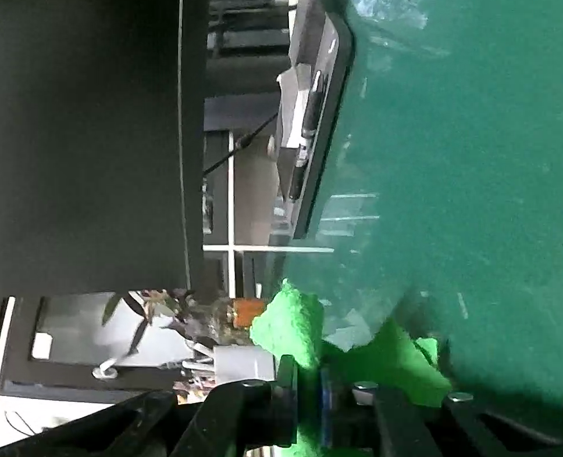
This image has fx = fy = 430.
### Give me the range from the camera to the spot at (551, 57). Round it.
Its depth is about 4 in.

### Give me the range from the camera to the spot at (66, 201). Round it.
Its depth is about 16 in.

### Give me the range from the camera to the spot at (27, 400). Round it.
Its depth is about 43 in.

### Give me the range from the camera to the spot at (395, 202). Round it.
Its depth is about 9 in.

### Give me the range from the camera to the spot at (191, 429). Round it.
Its depth is about 3 in.

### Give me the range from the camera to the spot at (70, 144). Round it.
Its depth is about 14 in.

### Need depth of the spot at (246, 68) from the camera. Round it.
Estimated at 17 in.

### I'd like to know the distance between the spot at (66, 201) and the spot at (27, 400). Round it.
I'd say 41 in.

